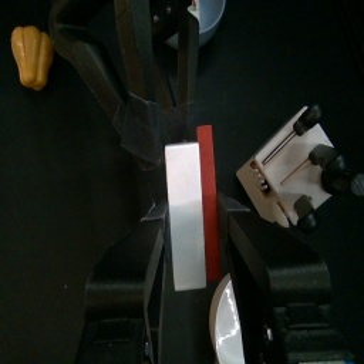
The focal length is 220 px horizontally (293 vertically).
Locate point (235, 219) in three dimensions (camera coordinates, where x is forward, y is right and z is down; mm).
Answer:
(106, 25, 13)

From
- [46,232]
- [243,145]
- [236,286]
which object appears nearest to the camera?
[236,286]

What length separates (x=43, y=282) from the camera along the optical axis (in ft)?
1.004

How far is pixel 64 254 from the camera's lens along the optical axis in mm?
317

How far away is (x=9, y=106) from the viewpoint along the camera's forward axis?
35.8 centimetres

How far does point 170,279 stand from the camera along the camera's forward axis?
32.5 centimetres

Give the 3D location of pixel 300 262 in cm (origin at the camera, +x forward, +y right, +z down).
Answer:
(7.5, 4.0, 2.0)

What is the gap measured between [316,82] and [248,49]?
0.471 ft

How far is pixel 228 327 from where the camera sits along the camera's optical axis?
0.938 ft

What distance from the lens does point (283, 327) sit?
2.72 inches

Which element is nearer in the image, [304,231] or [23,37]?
[304,231]

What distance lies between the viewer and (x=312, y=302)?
7.2 cm

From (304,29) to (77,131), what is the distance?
0.476 meters

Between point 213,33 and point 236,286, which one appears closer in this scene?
point 236,286

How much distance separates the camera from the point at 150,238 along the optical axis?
97 mm

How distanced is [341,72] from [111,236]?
0.501 meters

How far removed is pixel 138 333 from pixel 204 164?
8.3 centimetres

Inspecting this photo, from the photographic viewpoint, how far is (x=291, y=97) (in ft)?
1.383

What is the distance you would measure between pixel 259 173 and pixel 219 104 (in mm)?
160

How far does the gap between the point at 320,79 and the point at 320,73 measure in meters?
0.011

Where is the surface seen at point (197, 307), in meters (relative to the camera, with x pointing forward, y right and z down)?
(0.320, 0.022, 0.135)

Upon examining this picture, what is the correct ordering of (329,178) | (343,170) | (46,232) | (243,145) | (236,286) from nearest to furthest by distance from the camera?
(236,286), (343,170), (329,178), (46,232), (243,145)

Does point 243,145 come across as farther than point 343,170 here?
Yes
